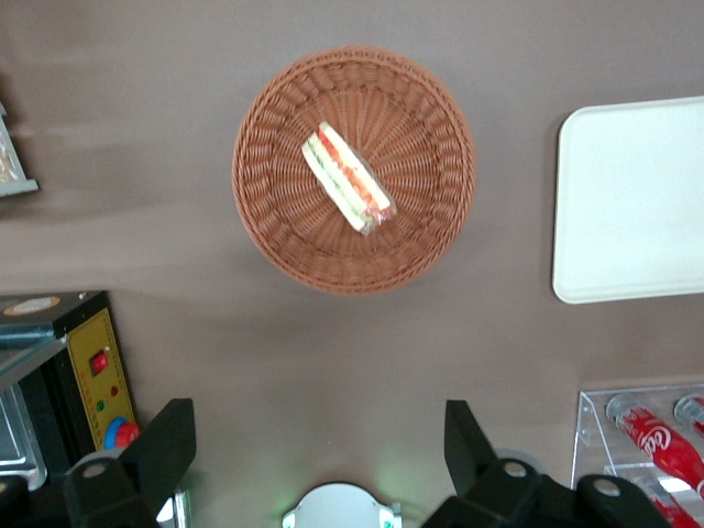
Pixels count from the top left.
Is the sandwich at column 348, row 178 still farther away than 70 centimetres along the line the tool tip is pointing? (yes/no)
No.
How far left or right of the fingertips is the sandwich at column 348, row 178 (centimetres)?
Right by 0.6 centimetres.
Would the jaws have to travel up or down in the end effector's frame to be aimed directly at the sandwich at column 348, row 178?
Up.
